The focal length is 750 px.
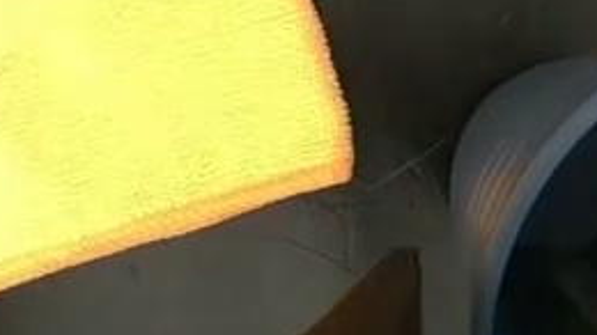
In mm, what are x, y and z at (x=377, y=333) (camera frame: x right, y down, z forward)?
(8, 17, 76)

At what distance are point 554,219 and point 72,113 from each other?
0.137 metres

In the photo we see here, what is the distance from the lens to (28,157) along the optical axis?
21.2 cm

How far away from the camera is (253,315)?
8.78 inches

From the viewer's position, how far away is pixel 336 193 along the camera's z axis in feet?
0.707

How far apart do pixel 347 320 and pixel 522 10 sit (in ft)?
0.485

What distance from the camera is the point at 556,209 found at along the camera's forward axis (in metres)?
0.210

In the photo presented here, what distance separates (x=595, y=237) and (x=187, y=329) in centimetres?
12.3

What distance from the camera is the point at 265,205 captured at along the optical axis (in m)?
0.217

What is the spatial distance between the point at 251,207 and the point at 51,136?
0.056 metres

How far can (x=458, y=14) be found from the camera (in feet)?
0.667

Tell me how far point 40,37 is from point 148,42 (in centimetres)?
2.8

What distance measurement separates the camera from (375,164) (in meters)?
0.213

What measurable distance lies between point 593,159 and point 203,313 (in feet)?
0.401

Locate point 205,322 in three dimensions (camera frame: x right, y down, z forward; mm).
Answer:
(-26, 45, 224)

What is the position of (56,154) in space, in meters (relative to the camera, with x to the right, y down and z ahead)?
(-0.064, -0.003, 0.211)

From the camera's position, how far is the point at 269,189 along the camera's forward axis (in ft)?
0.679

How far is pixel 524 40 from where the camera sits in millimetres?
203
